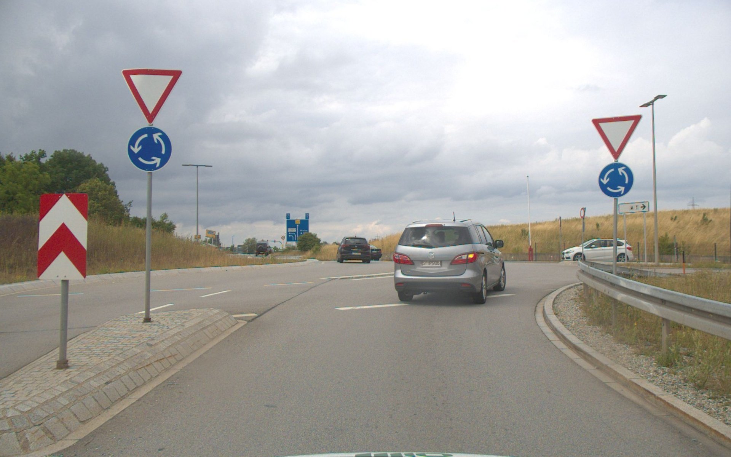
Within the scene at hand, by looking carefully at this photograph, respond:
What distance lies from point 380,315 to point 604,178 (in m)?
4.53

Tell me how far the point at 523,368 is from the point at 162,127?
5578 mm

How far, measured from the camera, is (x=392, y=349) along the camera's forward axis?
7.57 m

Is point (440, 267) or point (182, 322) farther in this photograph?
point (440, 267)

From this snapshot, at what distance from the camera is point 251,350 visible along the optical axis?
7404 mm

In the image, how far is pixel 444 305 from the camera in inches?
453

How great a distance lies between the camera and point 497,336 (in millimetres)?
8453

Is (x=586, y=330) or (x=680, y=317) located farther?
(x=586, y=330)

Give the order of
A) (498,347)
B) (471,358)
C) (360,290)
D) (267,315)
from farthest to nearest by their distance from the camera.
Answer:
(360,290)
(267,315)
(498,347)
(471,358)

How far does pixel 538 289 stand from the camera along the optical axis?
1460cm

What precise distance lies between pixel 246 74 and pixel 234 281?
1089 centimetres

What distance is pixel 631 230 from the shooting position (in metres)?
55.9

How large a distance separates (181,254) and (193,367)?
25041mm

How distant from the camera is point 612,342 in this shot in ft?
25.3

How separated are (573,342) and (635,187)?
4247 mm

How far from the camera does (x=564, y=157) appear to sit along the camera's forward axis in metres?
10.9

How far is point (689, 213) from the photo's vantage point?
6481 centimetres

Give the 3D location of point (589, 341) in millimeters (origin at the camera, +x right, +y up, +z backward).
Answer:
(2715, -1386, -7651)

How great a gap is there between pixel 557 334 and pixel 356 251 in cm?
2490

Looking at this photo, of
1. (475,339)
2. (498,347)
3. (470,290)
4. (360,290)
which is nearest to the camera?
(498,347)

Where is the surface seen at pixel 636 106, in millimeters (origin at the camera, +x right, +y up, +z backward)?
(4705, 2011, -10940)

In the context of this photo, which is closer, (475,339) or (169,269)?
(475,339)

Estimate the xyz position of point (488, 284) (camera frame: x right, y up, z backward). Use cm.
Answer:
(233, -113, -1224)
